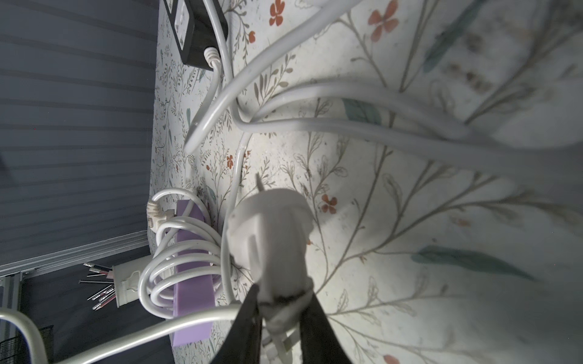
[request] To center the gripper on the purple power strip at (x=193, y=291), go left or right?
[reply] Left
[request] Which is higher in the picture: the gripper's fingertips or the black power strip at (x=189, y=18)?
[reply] The black power strip at (x=189, y=18)
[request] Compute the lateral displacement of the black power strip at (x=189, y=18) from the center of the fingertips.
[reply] 8.4 cm to the left
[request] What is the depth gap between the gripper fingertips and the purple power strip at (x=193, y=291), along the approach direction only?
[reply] About 6.3 cm
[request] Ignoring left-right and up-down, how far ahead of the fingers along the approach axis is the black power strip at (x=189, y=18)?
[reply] About 15.6 cm
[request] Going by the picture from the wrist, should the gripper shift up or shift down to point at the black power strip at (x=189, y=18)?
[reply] Up
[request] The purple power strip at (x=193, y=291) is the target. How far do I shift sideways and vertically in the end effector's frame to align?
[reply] 8.4 cm to the left, then 8.5 cm down
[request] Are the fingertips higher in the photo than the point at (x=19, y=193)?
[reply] No
